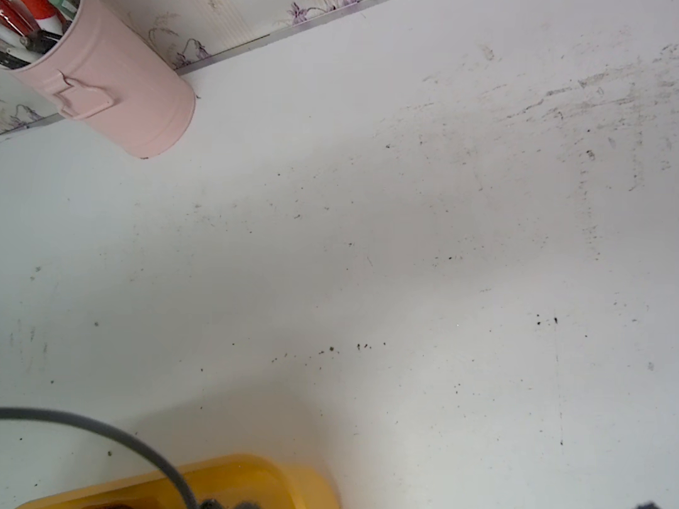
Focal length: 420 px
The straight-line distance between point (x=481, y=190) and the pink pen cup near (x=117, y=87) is 13.1in.
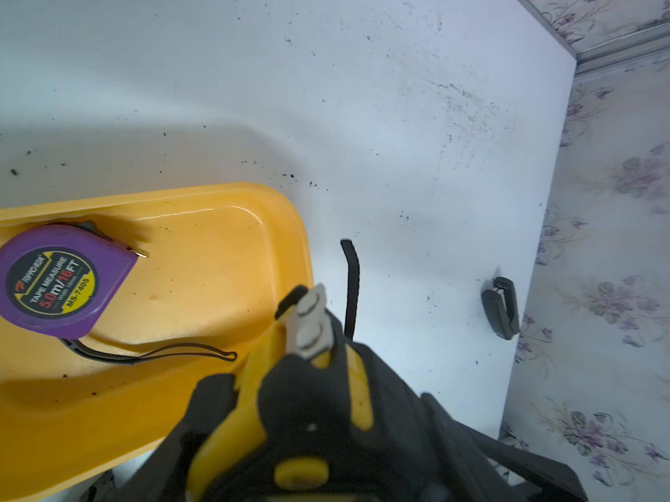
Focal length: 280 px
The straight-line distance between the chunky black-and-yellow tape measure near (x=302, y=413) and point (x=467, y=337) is 19.3in.
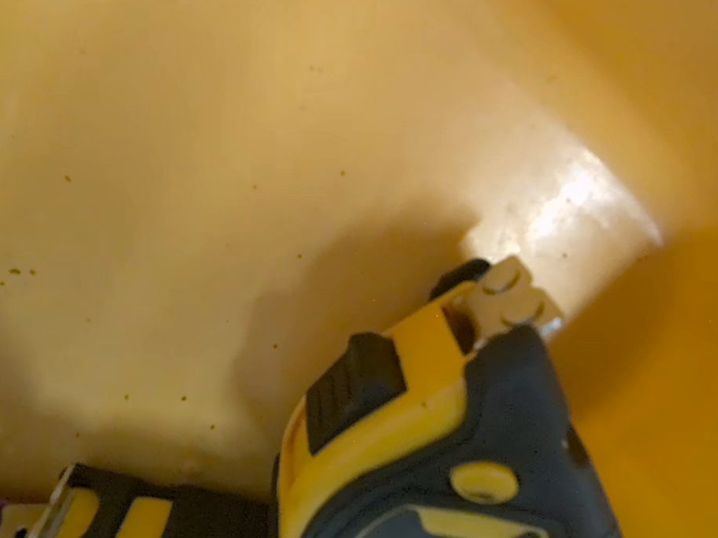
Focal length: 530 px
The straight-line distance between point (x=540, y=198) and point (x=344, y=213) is 1.4in.
